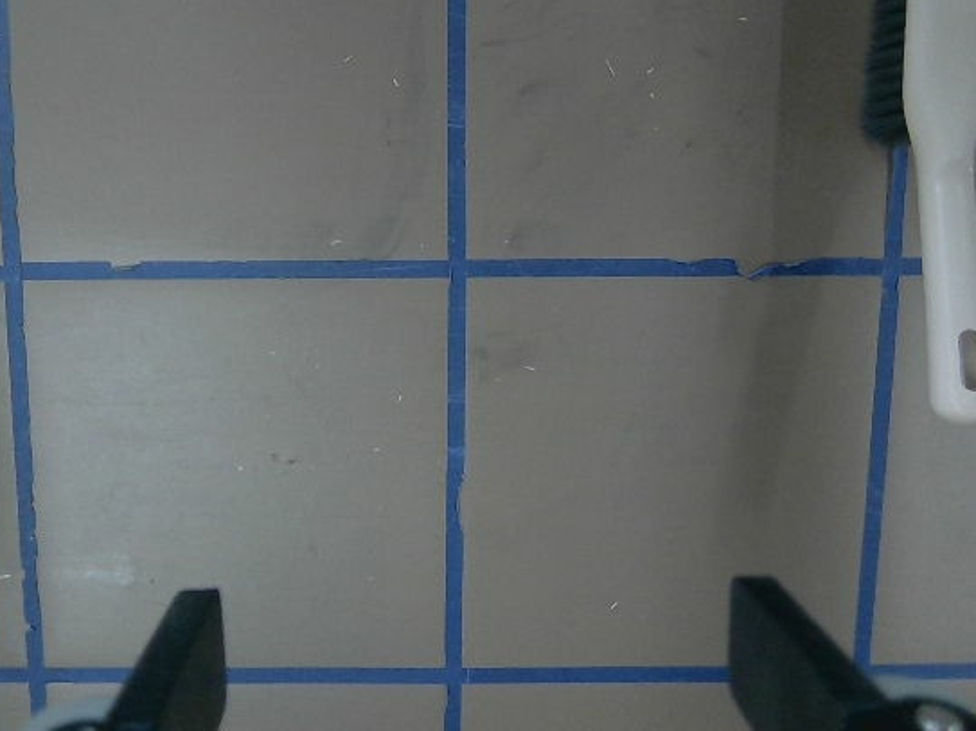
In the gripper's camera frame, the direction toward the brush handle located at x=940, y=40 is up.
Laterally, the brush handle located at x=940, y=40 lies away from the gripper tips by 0.23 m right.
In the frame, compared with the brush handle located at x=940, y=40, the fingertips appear lower.
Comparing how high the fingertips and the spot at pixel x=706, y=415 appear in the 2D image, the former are lower.
